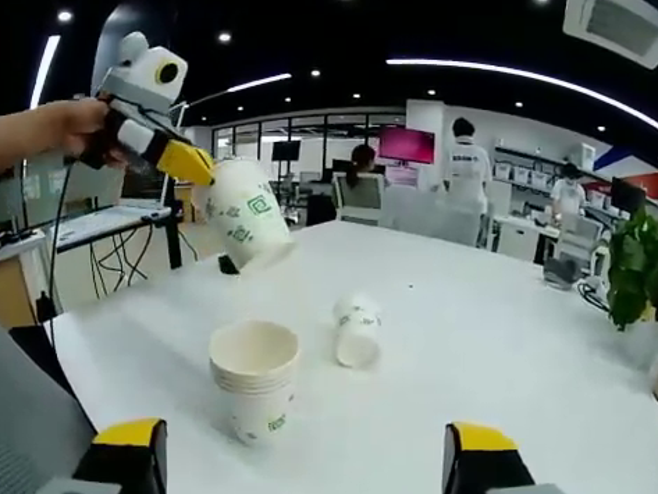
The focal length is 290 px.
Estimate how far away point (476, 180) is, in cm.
199.3
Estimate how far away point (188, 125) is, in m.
5.19
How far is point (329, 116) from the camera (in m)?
5.16
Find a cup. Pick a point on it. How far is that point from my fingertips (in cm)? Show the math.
Where the fingertips would meet: at (327, 402), depth ≈ 12.8 cm
Cup: at (241, 208), depth ≈ 21.8 cm
Forward = object depth − fingertip depth = 21.8 − 12.8 = 9.0 cm
Right of the fingertips ≈ -5.9 cm
Down from the fingertips ≈ -11.3 cm
Distance = √(forward² + right² + down²) = √(9.0² + (-5.9)² + (-11.3)²) = 15.6 cm
